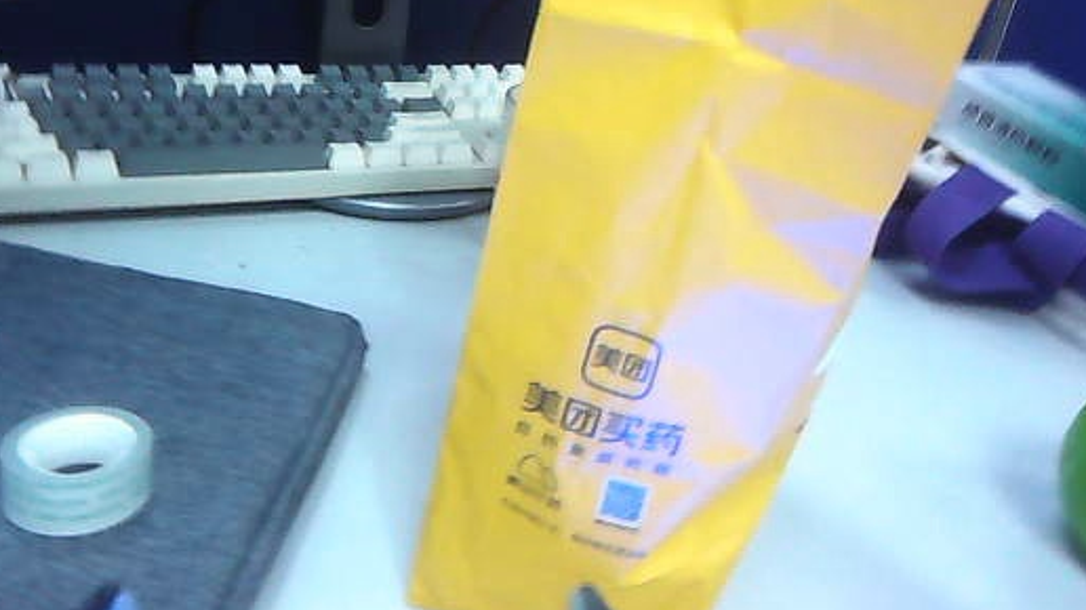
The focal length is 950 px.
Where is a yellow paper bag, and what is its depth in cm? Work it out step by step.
Pixel: (739, 173)
Edges: (523, 90), (882, 218)
Size in pixels = sqrt((882 - 523)**2 + (218 - 90)**2) = 381 px
Real size ~ 9.5 cm
Depth = focal length * real size / size in pixels = 950 * 9.5 / 381 = 23.7 cm
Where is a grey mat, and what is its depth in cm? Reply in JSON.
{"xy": [66, 552], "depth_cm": 29.6}
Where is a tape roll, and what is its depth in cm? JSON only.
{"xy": [76, 470], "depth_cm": 31.6}
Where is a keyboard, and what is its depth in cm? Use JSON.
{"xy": [234, 127], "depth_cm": 58.2}
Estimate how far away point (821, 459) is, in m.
0.420
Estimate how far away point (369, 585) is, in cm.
32.6
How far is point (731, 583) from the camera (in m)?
0.346
